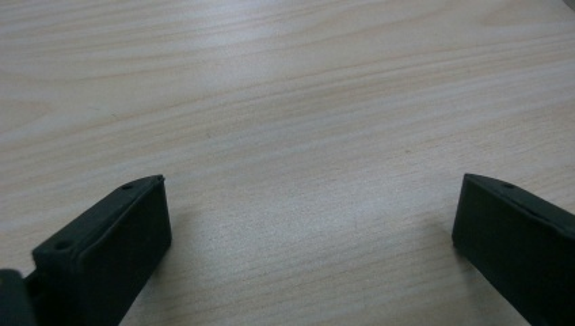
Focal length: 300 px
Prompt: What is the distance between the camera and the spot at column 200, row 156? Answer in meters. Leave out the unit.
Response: 0.113

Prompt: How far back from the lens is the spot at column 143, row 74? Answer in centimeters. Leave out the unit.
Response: 13.1

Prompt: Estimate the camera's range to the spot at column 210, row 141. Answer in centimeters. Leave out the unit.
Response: 11.6

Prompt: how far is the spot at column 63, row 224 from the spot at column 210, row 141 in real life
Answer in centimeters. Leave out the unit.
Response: 5.7

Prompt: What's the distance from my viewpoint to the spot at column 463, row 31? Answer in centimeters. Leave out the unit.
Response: 14.5

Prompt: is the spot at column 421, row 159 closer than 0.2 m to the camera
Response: yep

